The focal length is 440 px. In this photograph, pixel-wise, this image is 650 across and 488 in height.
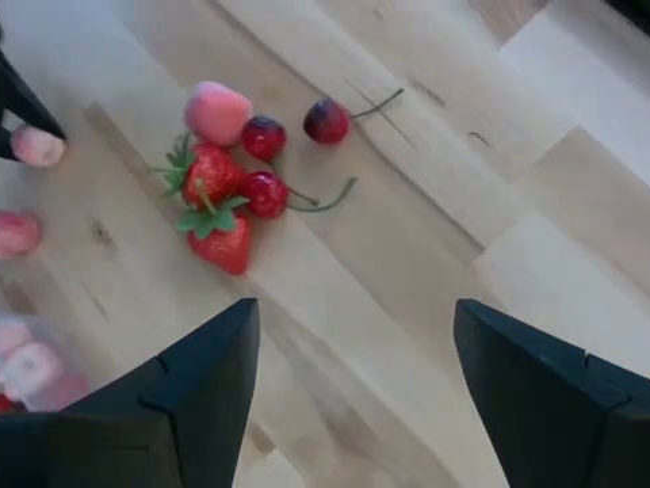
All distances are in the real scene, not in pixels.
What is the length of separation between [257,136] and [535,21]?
5.99 inches

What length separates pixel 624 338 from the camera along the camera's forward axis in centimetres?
20.0

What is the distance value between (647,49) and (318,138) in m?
0.164

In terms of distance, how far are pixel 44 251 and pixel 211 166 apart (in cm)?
12.7

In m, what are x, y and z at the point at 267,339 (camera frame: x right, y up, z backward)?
(-0.030, -0.050, -0.231)

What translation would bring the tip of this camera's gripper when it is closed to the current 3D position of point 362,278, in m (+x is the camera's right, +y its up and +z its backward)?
(0.008, 0.000, -0.116)

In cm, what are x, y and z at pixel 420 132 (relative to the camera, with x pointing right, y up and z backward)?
(4.9, 5.7, -22.6)

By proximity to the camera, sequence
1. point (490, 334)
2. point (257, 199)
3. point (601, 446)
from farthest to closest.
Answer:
point (257, 199)
point (490, 334)
point (601, 446)

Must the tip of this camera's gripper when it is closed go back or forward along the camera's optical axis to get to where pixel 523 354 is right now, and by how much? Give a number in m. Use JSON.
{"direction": "back", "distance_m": 0.029}

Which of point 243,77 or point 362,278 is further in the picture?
point 243,77

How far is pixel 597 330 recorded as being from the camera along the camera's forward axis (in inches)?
7.97

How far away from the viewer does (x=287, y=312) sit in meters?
0.230

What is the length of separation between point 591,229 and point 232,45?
0.699 ft

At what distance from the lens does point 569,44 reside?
0.216 m

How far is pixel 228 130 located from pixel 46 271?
0.463 feet

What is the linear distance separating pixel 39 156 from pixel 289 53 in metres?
0.155

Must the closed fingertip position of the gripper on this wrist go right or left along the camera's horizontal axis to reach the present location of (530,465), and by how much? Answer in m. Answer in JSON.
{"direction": "right", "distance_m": 0.026}

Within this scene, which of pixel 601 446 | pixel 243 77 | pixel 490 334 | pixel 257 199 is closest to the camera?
pixel 601 446

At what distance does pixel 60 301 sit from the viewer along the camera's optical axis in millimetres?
256

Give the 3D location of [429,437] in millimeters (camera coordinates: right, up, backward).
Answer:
(51, -93, -212)

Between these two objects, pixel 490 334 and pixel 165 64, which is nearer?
pixel 490 334

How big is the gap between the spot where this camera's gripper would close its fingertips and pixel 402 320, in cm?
11.5

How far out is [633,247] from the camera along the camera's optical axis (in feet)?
0.665

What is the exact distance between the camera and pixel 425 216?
0.222m

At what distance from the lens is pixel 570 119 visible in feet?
0.698

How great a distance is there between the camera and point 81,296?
254 millimetres

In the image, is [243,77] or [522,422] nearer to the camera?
[522,422]
